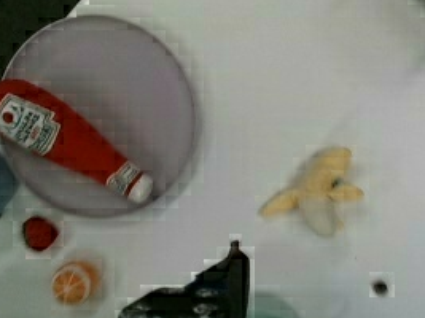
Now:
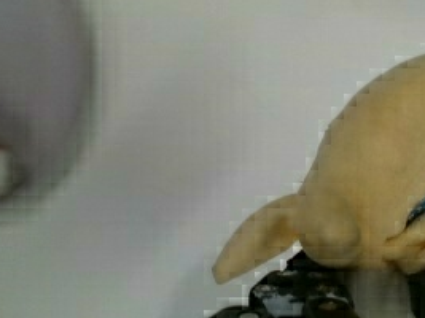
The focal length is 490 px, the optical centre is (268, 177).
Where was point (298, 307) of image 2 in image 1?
on the gripper
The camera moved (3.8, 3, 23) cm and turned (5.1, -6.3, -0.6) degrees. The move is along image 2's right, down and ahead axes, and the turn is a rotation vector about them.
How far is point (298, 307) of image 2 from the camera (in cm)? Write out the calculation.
Match in image 1: it moves with the camera, so can't triangulate
Estimated depth ≈ 11.7 cm
